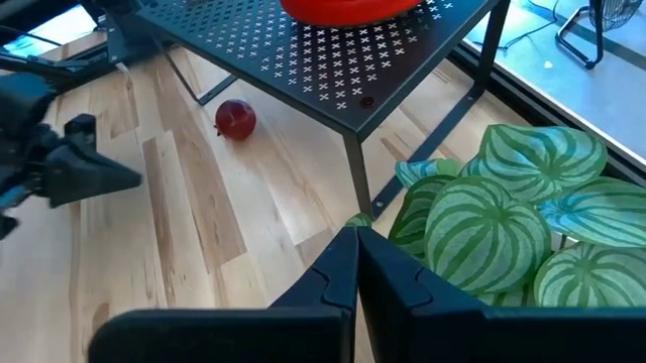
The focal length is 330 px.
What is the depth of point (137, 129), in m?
0.468
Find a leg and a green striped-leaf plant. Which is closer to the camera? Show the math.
Leg: at (353, 144), depth ~ 21.6 cm
Green striped-leaf plant: at (488, 240), depth ~ 15.6 cm
Comparison: 15.6 < 21.6
Closer: green striped-leaf plant
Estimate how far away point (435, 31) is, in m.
0.241
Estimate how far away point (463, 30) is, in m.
0.244
